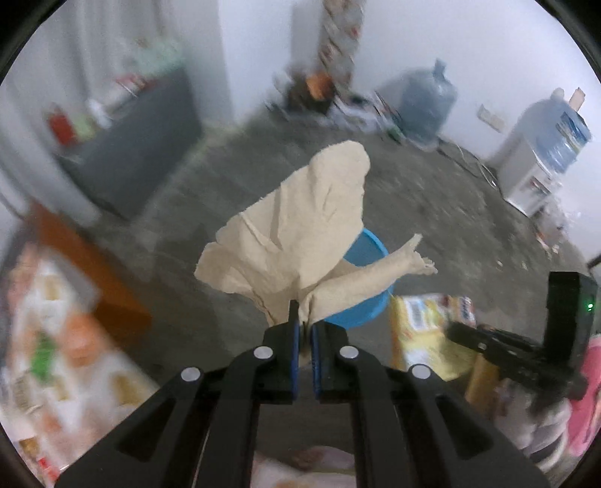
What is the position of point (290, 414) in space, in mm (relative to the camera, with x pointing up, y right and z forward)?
(-445, -28, 521)

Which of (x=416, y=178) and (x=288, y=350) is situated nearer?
(x=288, y=350)

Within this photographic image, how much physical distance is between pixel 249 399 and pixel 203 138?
3.774ft

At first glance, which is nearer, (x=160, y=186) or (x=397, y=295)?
(x=397, y=295)

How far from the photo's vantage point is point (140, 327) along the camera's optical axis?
53.5 centimetres

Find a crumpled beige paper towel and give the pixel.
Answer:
(297,229)

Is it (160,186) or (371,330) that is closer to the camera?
(371,330)

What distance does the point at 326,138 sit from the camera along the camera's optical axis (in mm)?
965

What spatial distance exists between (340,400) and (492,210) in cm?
126.4

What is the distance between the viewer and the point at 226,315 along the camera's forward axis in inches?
24.75

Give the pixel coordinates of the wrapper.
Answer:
[425,327]

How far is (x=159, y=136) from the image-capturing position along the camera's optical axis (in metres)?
0.680

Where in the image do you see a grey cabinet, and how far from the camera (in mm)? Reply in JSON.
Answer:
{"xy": [139, 150], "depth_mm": 619}

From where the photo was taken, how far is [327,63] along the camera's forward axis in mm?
831

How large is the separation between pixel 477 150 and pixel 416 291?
106.5 centimetres

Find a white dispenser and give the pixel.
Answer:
[533, 169]

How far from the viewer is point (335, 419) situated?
0.519m

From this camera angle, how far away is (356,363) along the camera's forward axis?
0.069 metres

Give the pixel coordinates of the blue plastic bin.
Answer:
(369, 303)

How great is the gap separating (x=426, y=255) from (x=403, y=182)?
1.094 ft

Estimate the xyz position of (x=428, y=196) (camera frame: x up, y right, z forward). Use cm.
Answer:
(23.4, 53.9, 84.8)

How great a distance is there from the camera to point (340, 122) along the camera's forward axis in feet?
3.181
